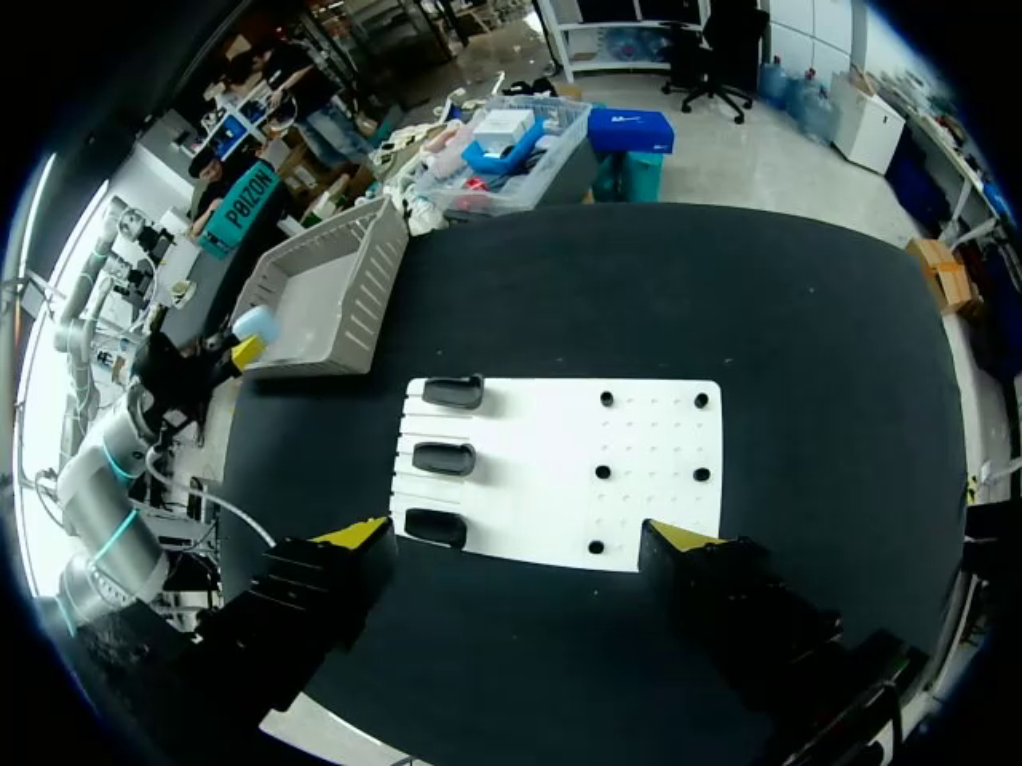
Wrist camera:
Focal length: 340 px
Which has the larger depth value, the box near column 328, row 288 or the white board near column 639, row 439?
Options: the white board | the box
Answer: the box
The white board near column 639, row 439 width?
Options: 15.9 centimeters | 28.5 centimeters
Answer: 15.9 centimeters
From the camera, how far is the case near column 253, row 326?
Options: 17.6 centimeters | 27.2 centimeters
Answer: 27.2 centimeters
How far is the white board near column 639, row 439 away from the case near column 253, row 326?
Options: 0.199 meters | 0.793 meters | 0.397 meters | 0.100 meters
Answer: 0.397 meters
